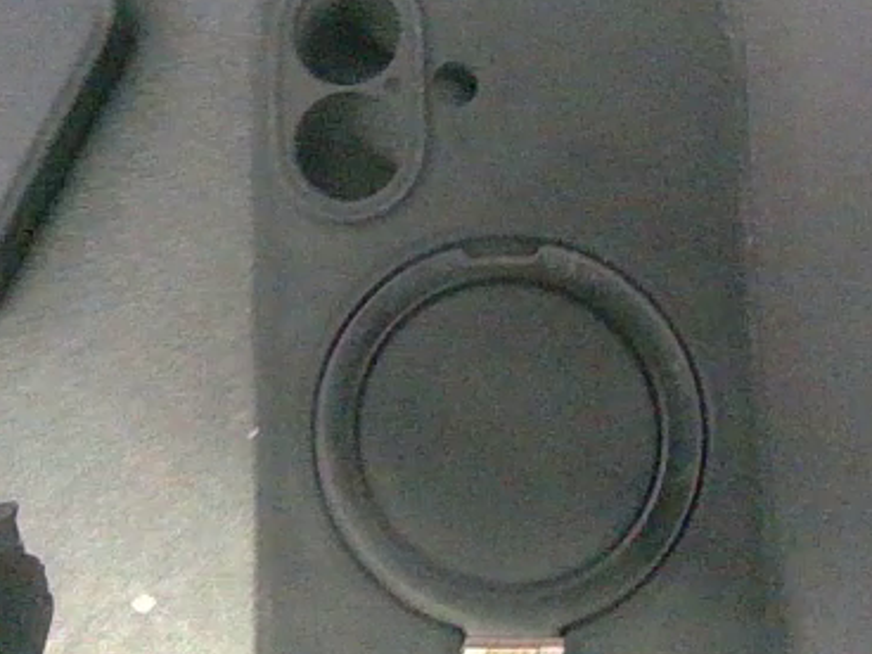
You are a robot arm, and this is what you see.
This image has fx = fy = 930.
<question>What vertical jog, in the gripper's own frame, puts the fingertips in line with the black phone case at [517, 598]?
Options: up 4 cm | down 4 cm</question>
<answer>down 4 cm</answer>
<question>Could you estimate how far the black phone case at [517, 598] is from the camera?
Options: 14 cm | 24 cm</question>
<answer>14 cm</answer>
